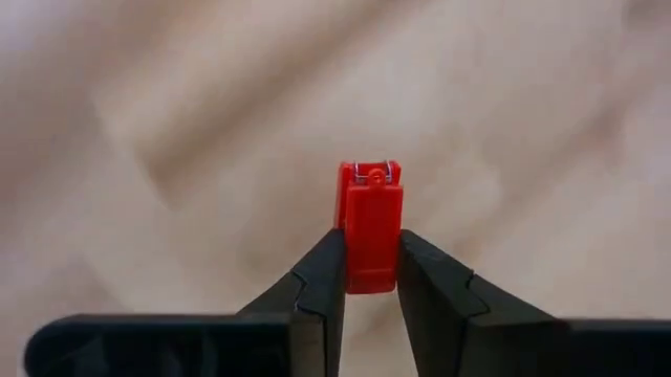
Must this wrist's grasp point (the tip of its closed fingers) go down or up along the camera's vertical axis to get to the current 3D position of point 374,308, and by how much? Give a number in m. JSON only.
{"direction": "down", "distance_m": 0.031}

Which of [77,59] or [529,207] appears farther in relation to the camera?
[529,207]

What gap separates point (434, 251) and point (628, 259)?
5.72 inches

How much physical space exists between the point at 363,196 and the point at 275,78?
0.238 ft

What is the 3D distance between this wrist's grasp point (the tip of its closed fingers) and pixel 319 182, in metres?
0.044

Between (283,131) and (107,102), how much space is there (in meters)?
0.066

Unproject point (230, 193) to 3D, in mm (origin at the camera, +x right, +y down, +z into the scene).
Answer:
(-43, 0, 136)

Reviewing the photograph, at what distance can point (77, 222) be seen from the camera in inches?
5.00

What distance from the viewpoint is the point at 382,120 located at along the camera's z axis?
0.145 m

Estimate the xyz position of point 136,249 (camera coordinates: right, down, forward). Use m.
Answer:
(-0.078, 0.022, 0.131)

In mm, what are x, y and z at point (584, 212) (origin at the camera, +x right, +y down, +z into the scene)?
(116, 9, 159)

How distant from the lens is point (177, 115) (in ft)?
0.429

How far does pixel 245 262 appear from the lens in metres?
0.139

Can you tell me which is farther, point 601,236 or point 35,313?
point 601,236

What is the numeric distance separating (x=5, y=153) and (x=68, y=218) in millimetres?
31

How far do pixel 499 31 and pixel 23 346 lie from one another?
23.3 centimetres

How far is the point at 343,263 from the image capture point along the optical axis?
85 mm

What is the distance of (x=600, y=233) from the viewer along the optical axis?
162mm

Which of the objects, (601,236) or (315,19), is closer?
(315,19)

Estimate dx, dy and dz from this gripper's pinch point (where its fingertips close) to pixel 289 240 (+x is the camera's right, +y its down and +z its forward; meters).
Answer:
(-0.030, 0.001, 0.032)

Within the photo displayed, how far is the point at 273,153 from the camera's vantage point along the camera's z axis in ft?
0.453

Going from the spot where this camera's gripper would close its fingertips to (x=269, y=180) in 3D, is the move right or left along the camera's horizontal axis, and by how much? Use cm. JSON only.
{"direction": "left", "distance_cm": 3.8}

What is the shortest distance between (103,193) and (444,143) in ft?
0.453

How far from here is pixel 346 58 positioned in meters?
0.141

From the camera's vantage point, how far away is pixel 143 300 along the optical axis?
0.435 feet
